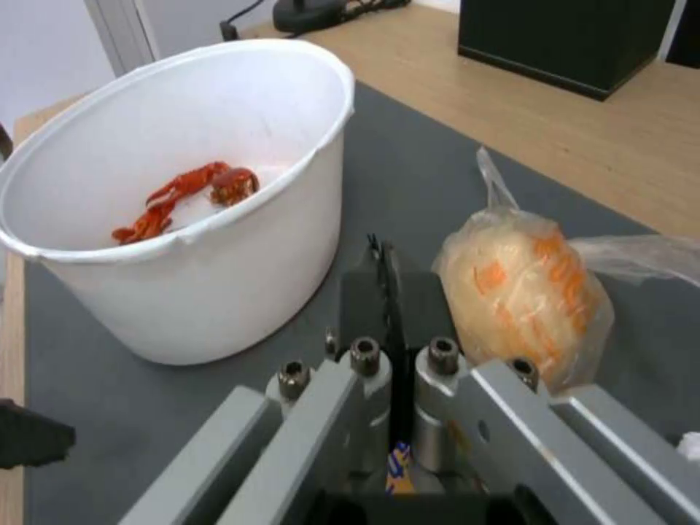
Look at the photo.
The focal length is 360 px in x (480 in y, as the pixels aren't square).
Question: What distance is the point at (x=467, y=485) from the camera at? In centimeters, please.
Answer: Approximately 8.9 centimeters

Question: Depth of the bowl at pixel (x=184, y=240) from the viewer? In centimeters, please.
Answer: Approximately 16.2 centimeters

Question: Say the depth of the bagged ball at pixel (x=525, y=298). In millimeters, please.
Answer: Approximately 179 millimeters

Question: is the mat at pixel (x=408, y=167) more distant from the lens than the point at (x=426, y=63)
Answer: No

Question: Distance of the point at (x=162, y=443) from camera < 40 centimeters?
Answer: Yes

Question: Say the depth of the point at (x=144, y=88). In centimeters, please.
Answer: Approximately 30.4 centimeters

